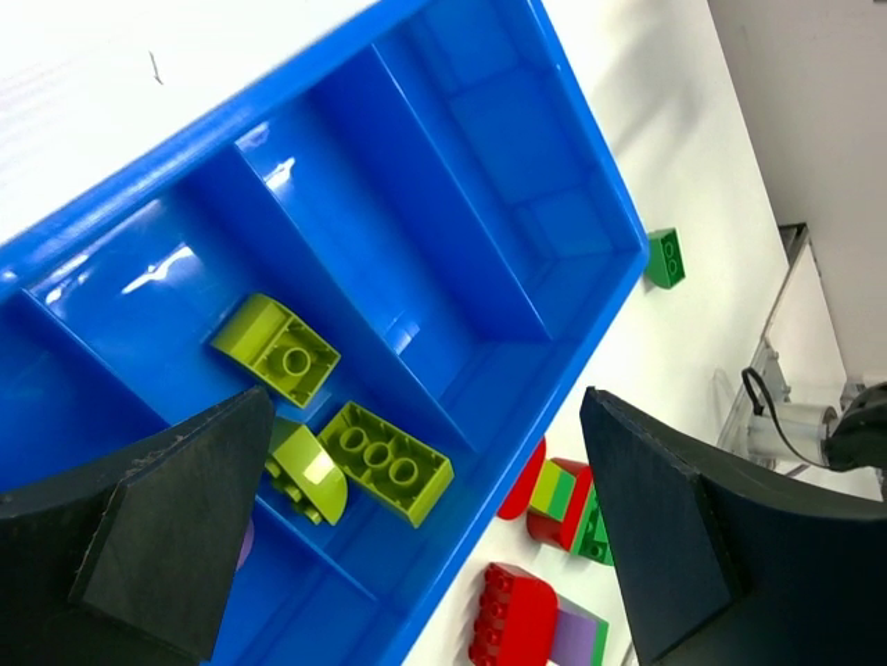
Which of the image's two halves, left or right, should you print if you want the green lego seen at (266, 339) out of the print?
right
Suppose two copies of the green lego seen at (266, 339) slid sideways at the same speed in opposite directions. Which way, right or left, is the one that exits the photo first going?
left
